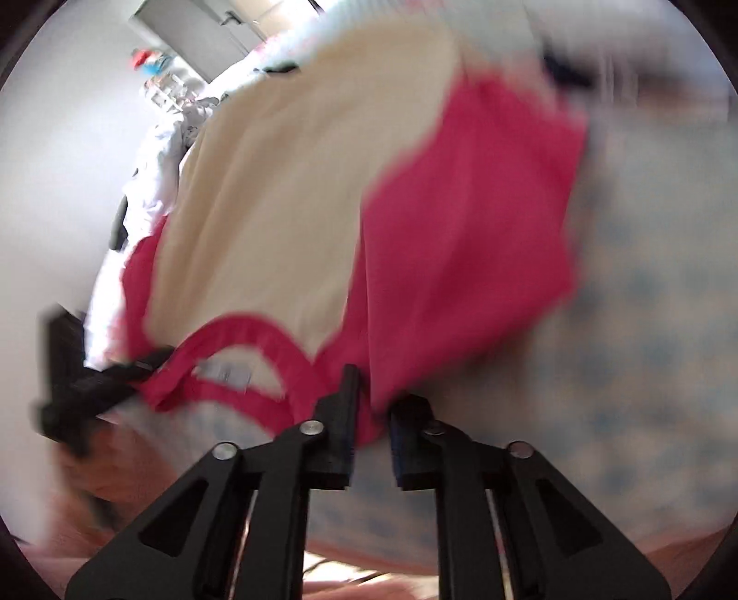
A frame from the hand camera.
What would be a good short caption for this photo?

Black grippers handle a beige and pinkish-red garment above a checked cloth surface.

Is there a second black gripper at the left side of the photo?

Yes, partly in view

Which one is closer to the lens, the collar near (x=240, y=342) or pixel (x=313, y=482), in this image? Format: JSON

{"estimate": "pixel (x=313, y=482)"}

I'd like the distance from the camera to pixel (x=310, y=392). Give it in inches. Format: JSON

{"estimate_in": 5.3}

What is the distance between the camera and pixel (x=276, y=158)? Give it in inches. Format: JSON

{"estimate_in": 8.7}

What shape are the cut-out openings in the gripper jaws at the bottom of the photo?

Roughly triangular

